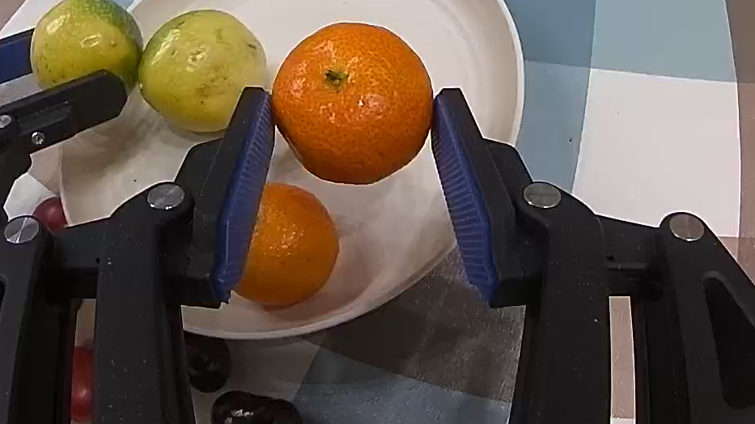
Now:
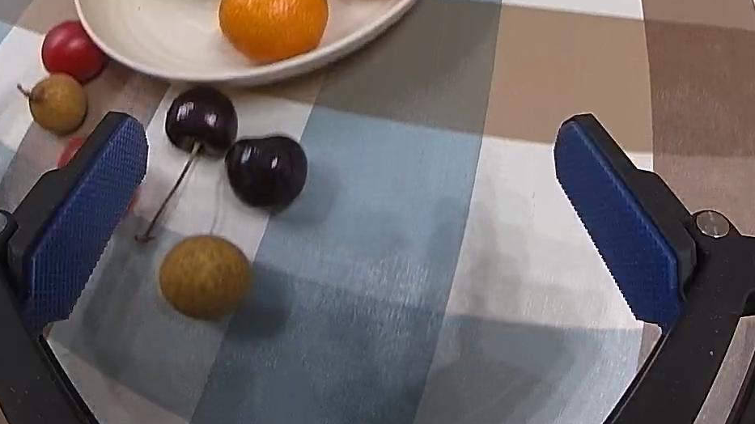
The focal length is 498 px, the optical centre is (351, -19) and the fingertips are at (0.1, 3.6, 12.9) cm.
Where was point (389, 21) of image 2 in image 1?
[420, 265]
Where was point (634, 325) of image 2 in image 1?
out of view
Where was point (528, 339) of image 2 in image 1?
out of view
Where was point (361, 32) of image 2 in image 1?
[387, 276]
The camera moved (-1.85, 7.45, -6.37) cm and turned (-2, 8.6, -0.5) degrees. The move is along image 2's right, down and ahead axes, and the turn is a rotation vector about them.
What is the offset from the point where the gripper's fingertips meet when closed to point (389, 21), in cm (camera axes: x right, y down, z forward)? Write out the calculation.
In image 1: (420, 265)
Lens distortion: too large to triangulate
Depth by eye ≈ 20.7 cm
Right of the camera = (x − centre x) × depth ÷ focal length = (389 − 351) × 20.7 ÷ 498 = 1.6 cm
Down from the camera = (y − centre y) × depth ÷ focal length = (21 − (-19)) × 20.7 ÷ 498 = 1.7 cm
Offset = (right, down, depth) − fingertips = (1.6, 1.7, 20.7) − (0.1, 3.6, 12.9) = (1.5, -1.9, 7.8) cm
Would closing now pinch that exact spot? no
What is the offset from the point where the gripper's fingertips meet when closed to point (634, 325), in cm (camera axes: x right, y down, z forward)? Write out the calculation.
In image 1: out of view, so can't triangulate
Depth by eye ≈ 12.4 cm
Right of the camera ≈ 10.1 cm
Down from the camera ≈ 12.3 cm
Offset = (right, down, depth) − fingertips = (10.1, 12.3, 12.4) − (0.1, 3.6, 12.9) = (10.0, 8.7, -0.5) cm
Would closing now pinch that exact spot? no
